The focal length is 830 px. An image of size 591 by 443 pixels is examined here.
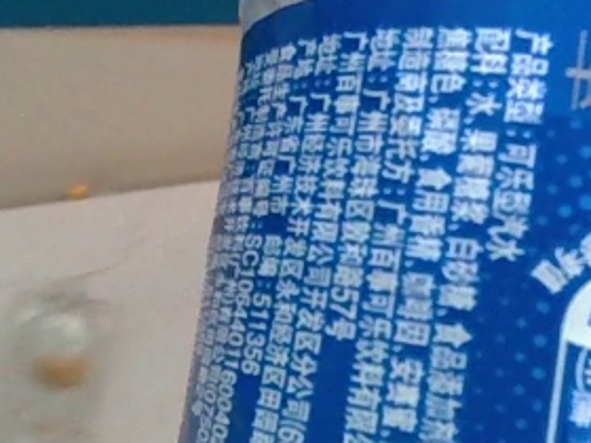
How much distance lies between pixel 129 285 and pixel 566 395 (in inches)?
21.02

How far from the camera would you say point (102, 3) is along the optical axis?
20.84 inches

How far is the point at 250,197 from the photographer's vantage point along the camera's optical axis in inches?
2.73

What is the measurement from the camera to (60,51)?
0.542 m

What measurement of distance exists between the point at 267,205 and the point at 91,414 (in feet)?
1.503

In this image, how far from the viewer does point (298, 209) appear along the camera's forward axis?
6.4 cm

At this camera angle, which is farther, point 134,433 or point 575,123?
point 134,433

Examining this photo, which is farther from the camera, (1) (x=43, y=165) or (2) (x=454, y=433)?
(1) (x=43, y=165)

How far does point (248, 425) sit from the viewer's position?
0.064m

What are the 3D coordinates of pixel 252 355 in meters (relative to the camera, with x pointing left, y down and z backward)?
(0.003, 0.010, -0.065)

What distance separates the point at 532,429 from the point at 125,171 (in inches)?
23.98

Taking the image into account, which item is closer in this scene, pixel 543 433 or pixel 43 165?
pixel 543 433

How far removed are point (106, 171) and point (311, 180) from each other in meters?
0.588

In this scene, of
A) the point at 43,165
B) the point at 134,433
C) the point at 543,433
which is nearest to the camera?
the point at 543,433

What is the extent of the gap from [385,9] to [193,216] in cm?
57.6

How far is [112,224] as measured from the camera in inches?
23.85

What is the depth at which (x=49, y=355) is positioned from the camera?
517mm

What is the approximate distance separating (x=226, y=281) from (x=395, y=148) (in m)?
0.019

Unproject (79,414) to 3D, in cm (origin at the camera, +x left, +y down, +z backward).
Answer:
(12.1, 11.0, -49.5)

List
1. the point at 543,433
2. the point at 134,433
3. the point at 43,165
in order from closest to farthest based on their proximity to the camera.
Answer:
the point at 543,433 < the point at 134,433 < the point at 43,165

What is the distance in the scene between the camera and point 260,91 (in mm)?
71

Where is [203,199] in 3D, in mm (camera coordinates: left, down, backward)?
(67, -17, -649)

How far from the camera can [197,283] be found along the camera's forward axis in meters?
0.588
